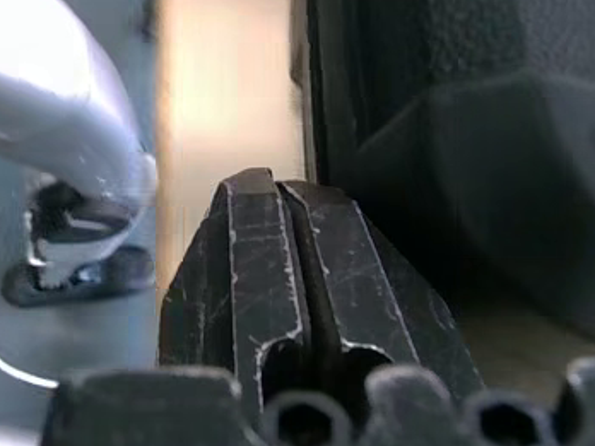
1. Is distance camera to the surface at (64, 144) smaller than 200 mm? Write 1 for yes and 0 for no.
0
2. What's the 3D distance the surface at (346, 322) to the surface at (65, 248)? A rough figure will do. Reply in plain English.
It's about 673 mm.
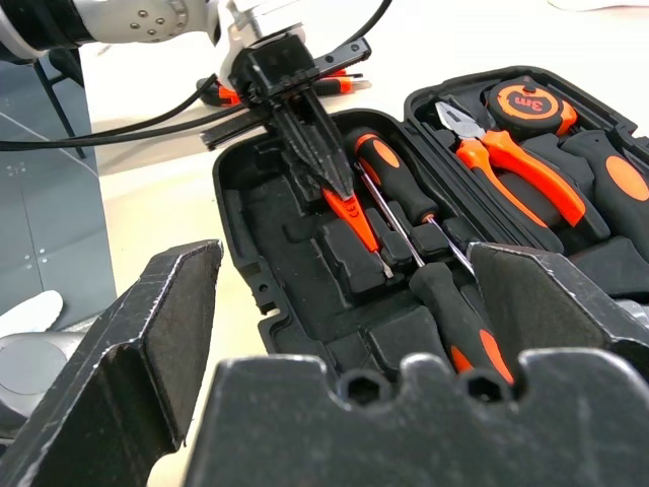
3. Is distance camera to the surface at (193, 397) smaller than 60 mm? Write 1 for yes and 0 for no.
0
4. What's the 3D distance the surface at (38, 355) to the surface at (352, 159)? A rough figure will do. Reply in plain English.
It's about 304 mm.
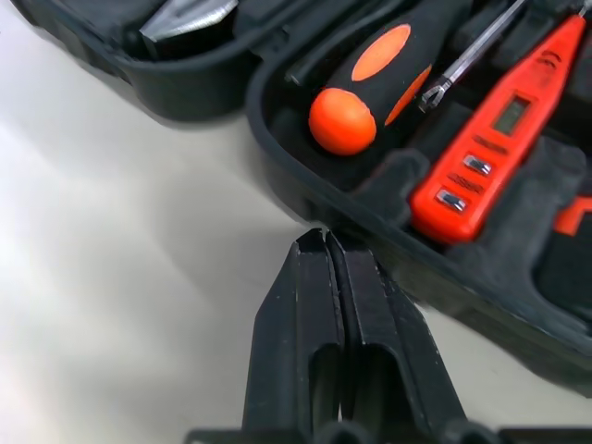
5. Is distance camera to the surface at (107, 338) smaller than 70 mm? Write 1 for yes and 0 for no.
0
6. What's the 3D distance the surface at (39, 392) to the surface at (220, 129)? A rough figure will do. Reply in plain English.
It's about 92 mm.
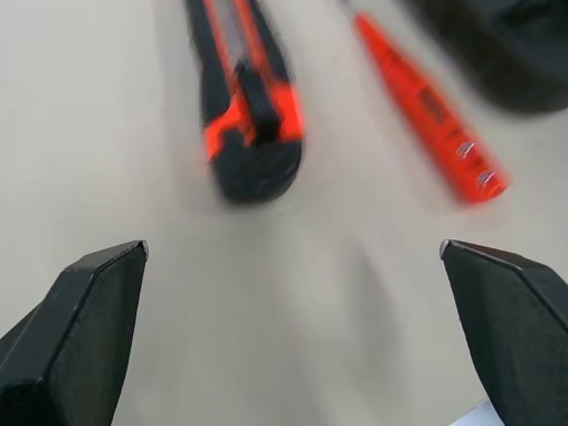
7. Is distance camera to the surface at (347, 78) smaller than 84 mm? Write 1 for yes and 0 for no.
0
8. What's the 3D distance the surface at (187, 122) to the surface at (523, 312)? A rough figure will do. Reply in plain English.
It's about 138 mm.
